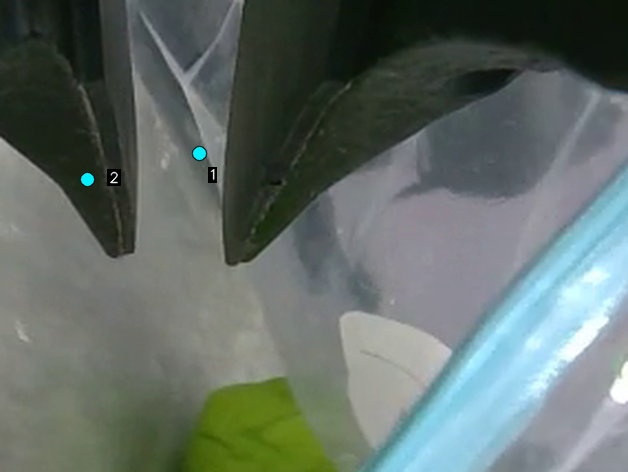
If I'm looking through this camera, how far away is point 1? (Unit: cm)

37 cm

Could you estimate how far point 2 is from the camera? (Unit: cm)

10 cm

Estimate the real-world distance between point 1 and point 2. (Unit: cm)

27 cm

